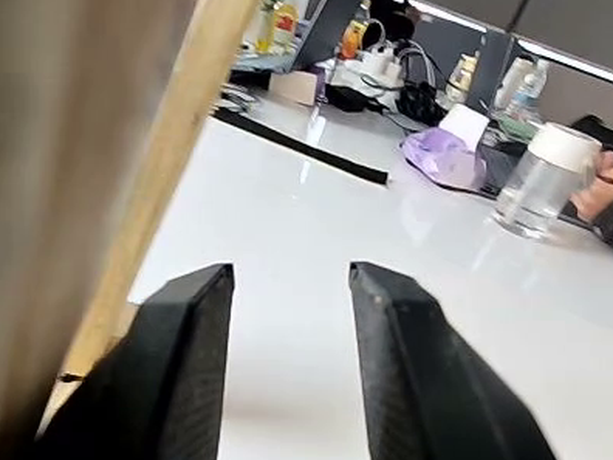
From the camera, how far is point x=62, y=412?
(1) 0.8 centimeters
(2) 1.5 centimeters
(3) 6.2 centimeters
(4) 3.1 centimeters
3
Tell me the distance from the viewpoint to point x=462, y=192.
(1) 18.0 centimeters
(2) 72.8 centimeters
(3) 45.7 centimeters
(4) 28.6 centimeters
2
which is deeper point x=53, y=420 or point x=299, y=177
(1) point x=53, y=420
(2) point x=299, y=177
2
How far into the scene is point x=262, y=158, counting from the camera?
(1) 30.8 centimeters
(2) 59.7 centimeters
2
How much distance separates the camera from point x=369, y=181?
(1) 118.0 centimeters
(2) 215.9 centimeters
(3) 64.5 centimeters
3
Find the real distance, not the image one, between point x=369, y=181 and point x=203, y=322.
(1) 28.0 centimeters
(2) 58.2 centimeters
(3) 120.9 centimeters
2
